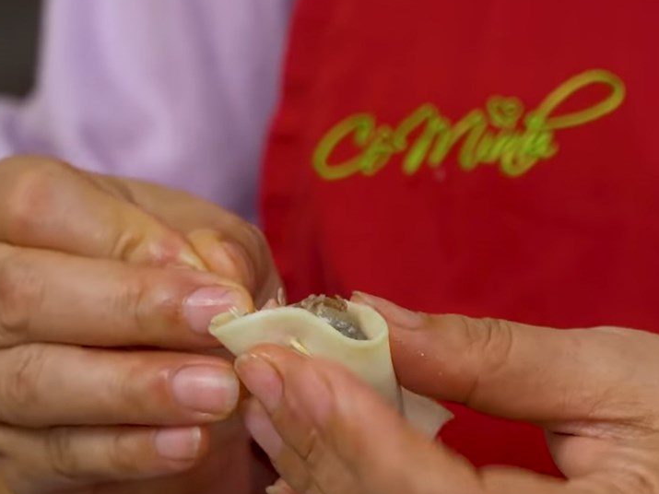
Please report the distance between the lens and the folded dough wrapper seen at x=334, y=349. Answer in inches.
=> 12.4 inches.
